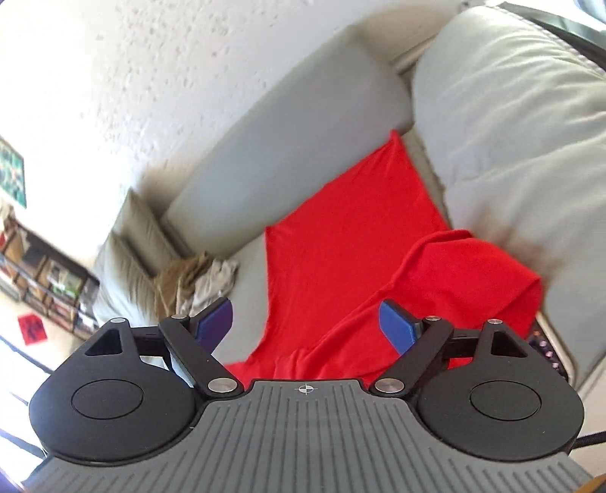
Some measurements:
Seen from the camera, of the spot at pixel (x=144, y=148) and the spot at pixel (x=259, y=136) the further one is the spot at pixel (x=144, y=148).
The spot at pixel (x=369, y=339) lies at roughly 33.2 cm from the camera.
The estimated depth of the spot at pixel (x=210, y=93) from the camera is 70.0 cm.
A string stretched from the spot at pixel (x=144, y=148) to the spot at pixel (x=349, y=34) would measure 76.9 cm.
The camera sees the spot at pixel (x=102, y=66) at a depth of 58.2 cm.
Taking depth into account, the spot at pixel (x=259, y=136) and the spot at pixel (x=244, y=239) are 32.7 cm apart.
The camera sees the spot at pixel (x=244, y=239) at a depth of 85.8 cm.
